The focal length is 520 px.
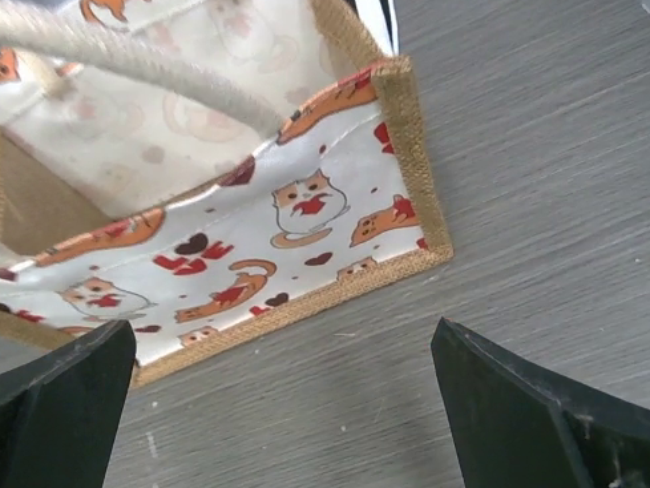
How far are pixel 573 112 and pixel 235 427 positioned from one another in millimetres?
274

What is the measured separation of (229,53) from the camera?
1.000ft

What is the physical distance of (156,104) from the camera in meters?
0.322

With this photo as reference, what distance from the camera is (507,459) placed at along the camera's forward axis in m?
0.101

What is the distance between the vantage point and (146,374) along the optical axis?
12.68 inches

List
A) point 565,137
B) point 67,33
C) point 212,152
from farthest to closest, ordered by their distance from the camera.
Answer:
point 212,152, point 565,137, point 67,33

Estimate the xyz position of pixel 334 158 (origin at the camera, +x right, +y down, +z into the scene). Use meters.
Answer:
(0.003, -0.033, 0.206)

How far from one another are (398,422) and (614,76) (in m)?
0.240

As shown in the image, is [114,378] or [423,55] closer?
[114,378]

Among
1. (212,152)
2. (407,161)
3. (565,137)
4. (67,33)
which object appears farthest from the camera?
(212,152)

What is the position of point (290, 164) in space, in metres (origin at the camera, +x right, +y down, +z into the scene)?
(-0.013, -0.029, 0.192)

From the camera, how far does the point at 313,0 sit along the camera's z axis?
0.218 metres

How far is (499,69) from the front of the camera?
35.1cm

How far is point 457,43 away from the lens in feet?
1.213

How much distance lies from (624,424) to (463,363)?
5.1cm

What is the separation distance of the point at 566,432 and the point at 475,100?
298mm

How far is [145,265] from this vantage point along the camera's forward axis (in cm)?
21.8

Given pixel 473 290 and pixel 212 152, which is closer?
pixel 473 290

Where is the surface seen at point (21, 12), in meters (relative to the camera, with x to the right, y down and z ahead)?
(-0.065, -0.050, 0.109)

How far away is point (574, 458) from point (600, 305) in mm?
221

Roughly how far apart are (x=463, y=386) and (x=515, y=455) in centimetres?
3.0

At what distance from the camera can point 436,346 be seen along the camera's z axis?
0.491ft

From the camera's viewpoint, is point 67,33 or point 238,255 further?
point 238,255
